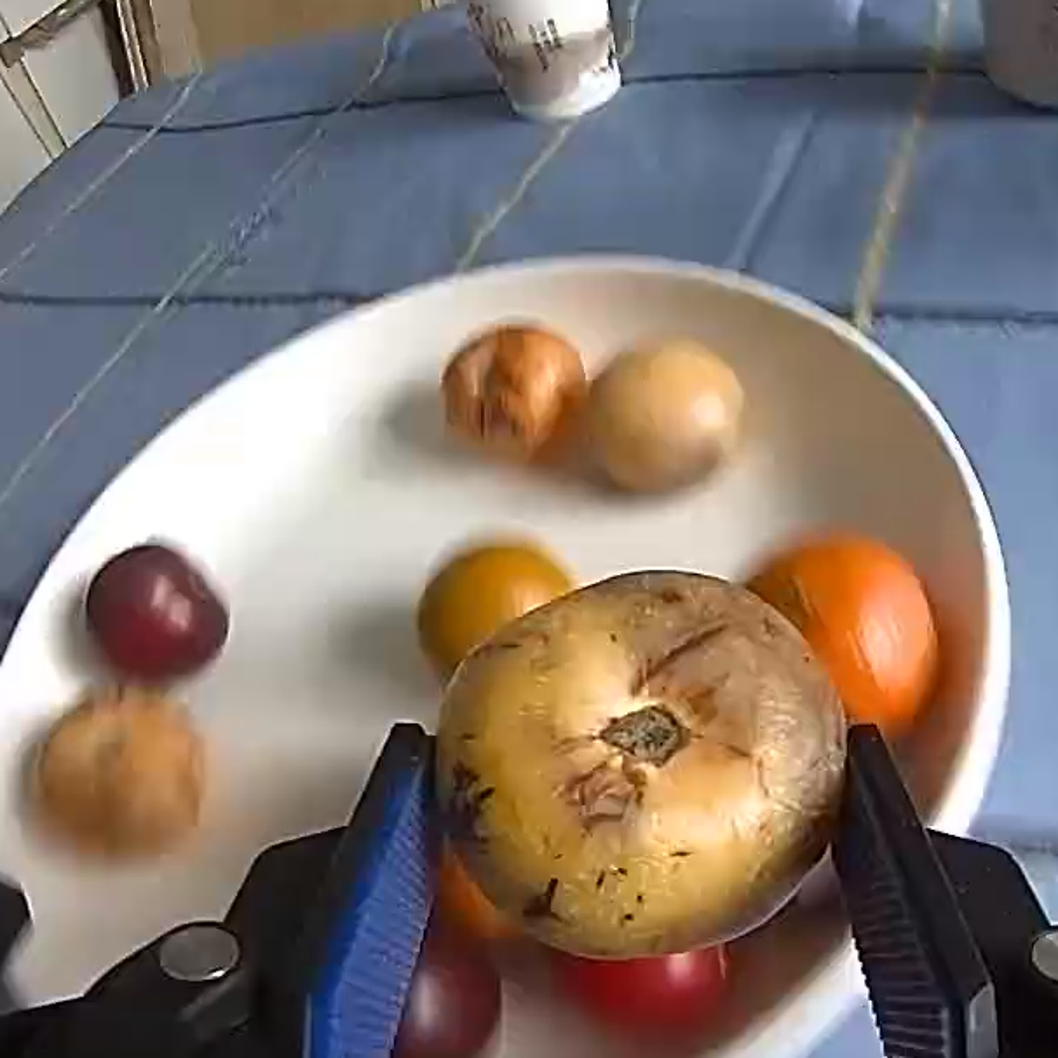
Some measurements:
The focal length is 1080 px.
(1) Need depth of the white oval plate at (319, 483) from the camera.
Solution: 314mm
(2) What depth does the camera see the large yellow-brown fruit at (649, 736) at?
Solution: 106mm
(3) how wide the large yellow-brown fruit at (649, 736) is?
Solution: 43mm
